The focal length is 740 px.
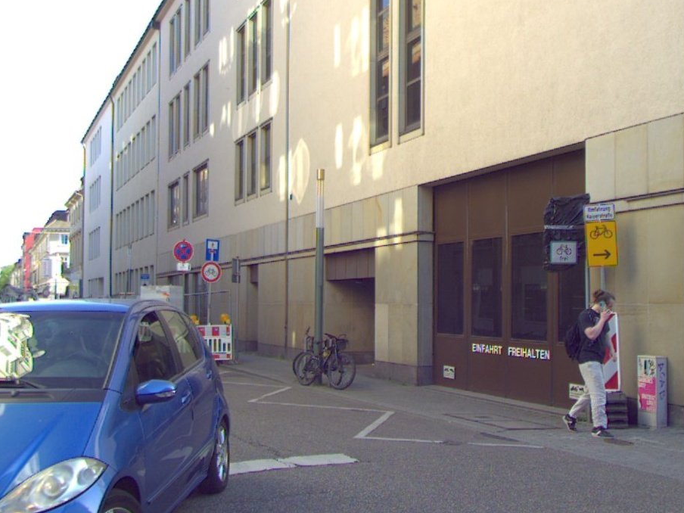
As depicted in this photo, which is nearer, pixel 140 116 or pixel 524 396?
pixel 524 396

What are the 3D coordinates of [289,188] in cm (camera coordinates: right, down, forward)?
(-159, -196, 2228)

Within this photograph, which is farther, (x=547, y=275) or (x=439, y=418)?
(x=547, y=275)

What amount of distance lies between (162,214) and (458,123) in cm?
2610

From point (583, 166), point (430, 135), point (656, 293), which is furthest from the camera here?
point (430, 135)

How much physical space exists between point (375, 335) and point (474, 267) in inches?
107

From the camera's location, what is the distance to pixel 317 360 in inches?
614

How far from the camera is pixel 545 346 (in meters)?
12.8

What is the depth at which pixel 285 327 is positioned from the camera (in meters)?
22.4

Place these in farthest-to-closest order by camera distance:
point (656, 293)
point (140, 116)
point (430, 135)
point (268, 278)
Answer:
point (140, 116)
point (268, 278)
point (430, 135)
point (656, 293)

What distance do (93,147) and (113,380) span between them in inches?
2457

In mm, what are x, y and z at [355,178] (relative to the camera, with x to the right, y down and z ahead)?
(338, -1816, 18322)

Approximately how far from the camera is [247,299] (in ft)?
85.4

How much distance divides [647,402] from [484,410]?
2.22 m

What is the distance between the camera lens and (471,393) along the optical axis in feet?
44.1

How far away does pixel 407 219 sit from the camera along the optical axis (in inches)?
636

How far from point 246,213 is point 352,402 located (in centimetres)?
1501

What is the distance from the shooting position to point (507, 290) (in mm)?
13776

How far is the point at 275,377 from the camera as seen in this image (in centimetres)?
1578

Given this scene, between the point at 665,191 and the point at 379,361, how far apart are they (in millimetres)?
8368

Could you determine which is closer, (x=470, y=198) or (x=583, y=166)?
(x=583, y=166)

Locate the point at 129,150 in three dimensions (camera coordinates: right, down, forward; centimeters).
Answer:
(-1355, -651, 4724)

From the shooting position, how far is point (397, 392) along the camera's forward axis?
528 inches
